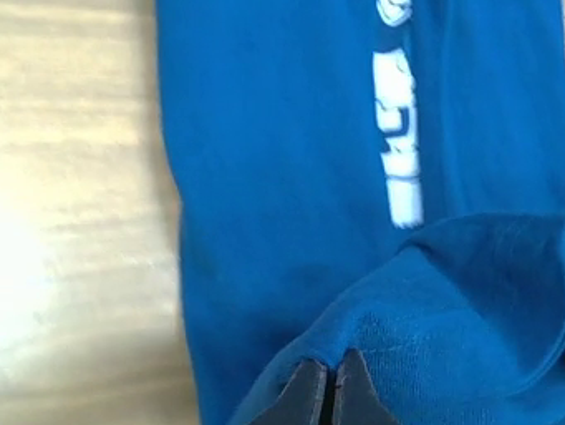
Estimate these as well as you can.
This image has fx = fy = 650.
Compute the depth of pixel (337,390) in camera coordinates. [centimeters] I'd say 11.2 cm.
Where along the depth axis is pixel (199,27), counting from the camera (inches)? It's 10.5 in away.
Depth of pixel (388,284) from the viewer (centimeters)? Its depth is about 17.3 cm.
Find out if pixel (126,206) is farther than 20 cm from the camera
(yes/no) yes
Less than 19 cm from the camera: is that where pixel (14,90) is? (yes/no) no
